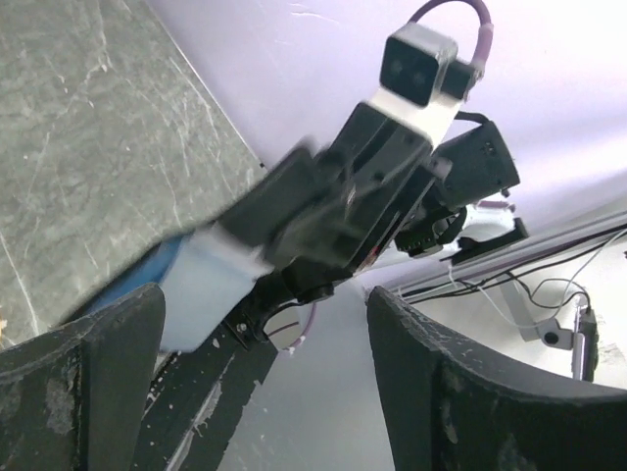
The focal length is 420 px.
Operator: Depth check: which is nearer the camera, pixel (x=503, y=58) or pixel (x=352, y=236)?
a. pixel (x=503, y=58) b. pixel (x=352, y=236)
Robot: b.
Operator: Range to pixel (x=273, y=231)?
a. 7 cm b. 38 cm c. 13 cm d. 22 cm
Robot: d.
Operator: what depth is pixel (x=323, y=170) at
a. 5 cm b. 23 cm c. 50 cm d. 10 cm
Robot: b.
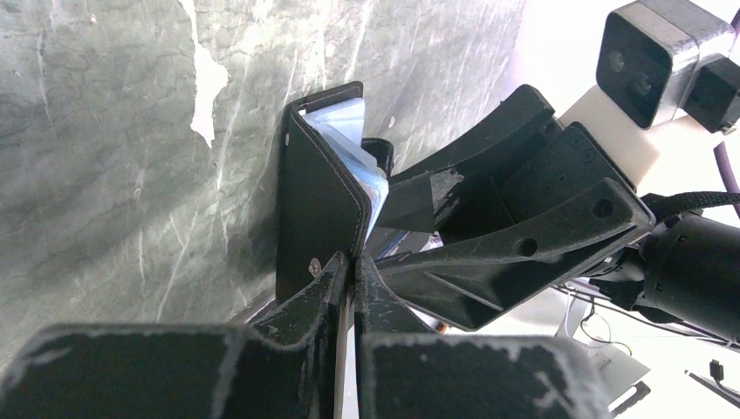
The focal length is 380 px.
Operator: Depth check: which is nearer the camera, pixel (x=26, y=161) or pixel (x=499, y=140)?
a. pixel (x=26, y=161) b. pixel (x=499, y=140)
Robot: a.
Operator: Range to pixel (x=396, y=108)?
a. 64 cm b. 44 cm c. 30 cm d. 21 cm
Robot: c.
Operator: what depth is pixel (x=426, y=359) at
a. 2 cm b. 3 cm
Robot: b.
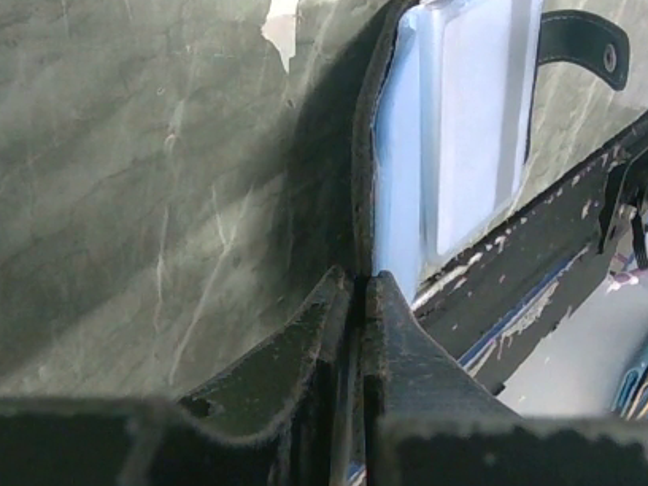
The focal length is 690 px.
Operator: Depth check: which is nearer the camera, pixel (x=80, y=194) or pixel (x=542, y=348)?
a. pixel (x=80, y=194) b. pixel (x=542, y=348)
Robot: a.
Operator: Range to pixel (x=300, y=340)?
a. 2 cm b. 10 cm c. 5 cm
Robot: b.
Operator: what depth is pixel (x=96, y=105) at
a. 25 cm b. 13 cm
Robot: b.
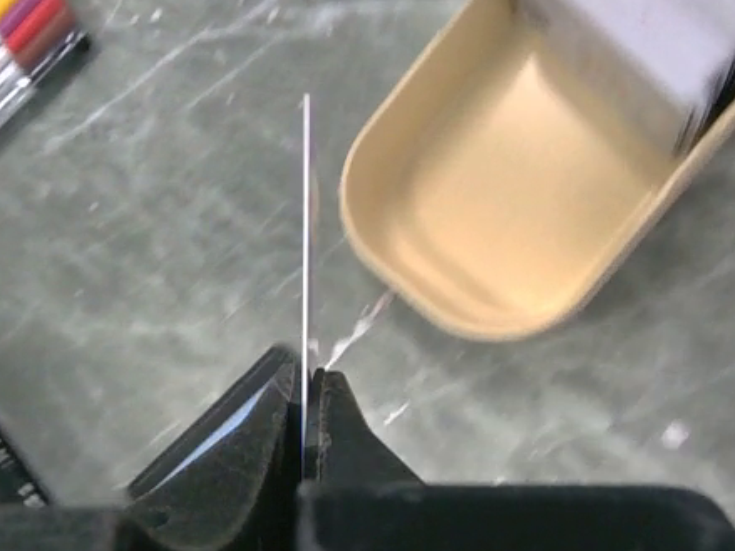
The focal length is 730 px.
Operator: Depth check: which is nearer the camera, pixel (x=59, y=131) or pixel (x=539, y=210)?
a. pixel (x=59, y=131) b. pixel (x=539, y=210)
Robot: b.
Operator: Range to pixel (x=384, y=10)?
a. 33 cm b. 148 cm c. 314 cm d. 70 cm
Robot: a.
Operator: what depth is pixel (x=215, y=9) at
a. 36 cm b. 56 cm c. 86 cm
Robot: a.
